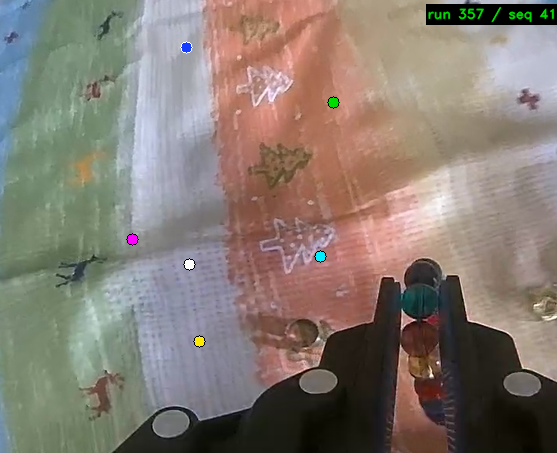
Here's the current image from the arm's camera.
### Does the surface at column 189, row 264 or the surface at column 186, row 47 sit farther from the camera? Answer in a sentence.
It's the surface at column 186, row 47.

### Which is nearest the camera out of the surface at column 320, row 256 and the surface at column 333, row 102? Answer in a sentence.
I'd say the surface at column 320, row 256.

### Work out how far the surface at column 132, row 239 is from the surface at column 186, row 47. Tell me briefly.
~16.8 centimeters

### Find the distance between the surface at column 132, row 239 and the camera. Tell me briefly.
29.6 centimeters.

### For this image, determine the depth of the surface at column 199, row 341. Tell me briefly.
About 26.3 centimeters.

